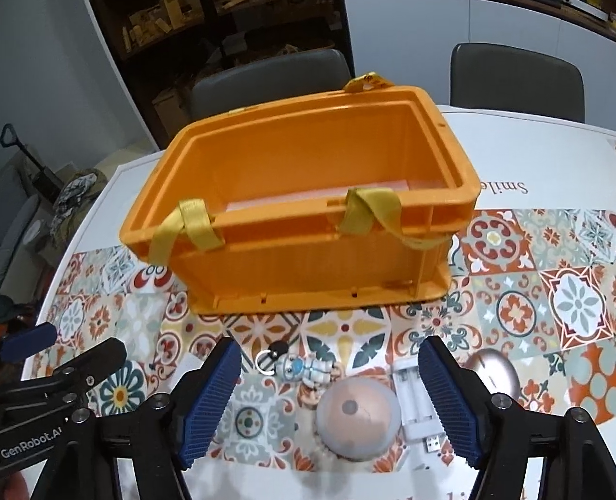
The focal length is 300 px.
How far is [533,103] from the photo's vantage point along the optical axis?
0.466 m

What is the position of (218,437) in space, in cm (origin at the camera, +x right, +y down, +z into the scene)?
(-9.2, 18.4, 24.5)

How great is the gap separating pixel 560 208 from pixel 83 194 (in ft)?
5.402

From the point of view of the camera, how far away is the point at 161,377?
0.297 metres

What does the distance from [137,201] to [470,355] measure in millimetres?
356

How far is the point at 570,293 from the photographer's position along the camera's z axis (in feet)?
0.800

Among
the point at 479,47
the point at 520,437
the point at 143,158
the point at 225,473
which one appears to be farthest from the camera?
the point at 143,158

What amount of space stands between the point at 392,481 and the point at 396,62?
1013 mm

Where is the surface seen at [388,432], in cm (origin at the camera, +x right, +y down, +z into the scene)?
(6.2, 14.5, 19.9)

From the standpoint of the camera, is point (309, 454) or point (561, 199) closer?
point (309, 454)

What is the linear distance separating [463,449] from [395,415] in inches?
6.42

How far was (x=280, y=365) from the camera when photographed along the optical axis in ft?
0.841

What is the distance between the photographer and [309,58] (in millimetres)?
555

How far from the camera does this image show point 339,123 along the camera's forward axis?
32.0 centimetres

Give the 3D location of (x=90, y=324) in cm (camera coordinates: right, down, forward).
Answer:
(-34.8, 11.1, 36.9)

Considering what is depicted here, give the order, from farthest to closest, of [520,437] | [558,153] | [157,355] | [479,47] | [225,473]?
[479,47] → [558,153] → [157,355] → [225,473] → [520,437]

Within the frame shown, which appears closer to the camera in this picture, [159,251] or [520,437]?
[520,437]

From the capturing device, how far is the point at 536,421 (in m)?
0.058

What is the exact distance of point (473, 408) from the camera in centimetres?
6.8

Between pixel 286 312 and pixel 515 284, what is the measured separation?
0.260 meters

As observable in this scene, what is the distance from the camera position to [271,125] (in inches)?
12.82

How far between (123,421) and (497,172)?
500mm
